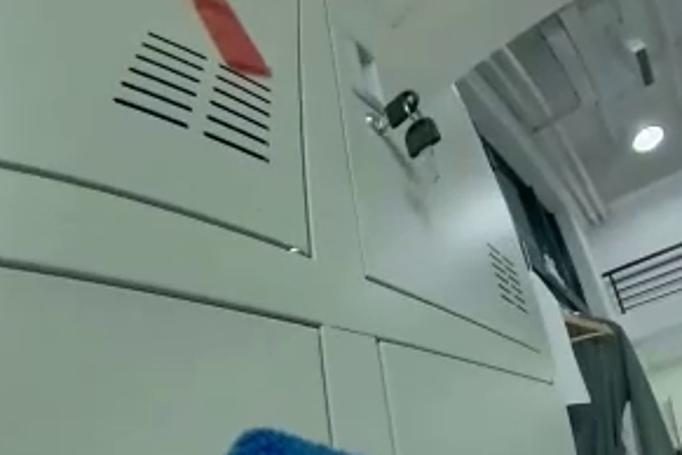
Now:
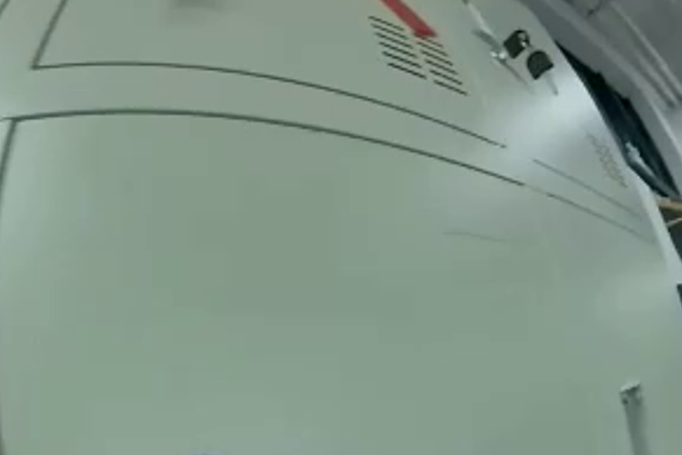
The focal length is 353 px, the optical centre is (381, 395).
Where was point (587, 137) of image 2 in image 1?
[483, 246]
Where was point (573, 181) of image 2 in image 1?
[436, 310]
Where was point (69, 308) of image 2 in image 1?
out of view
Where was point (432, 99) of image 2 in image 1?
[156, 161]
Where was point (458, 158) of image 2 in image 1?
[143, 278]
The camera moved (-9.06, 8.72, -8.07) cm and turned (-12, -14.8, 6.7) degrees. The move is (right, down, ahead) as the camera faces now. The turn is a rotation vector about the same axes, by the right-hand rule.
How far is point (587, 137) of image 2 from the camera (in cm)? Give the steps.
Match in image 1: (483, 246)
Lens distortion: too large to triangulate
Estimated depth ≈ 31.4 cm
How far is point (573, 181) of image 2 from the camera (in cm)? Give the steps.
Match in image 1: (436, 310)
Lens distortion: too large to triangulate
Estimated depth ≈ 25.3 cm
